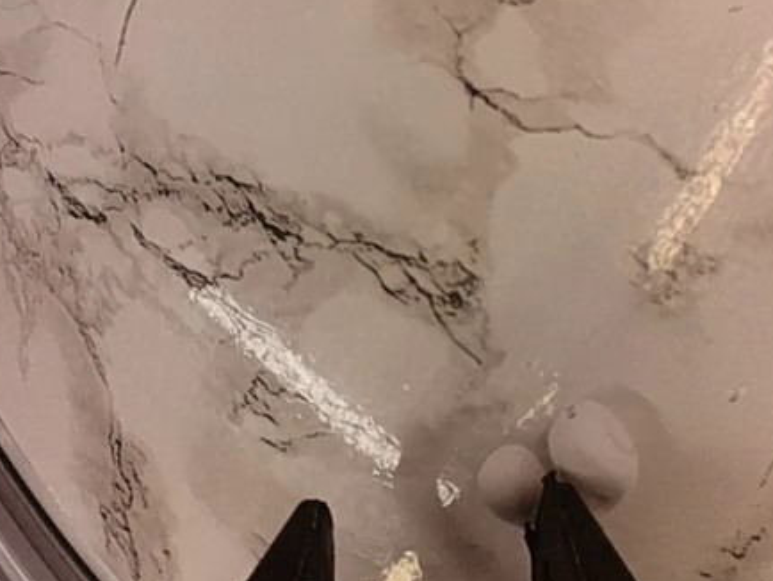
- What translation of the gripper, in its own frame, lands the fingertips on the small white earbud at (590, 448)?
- 3.1 centimetres to the right, 0.4 centimetres up, 1.3 centimetres forward
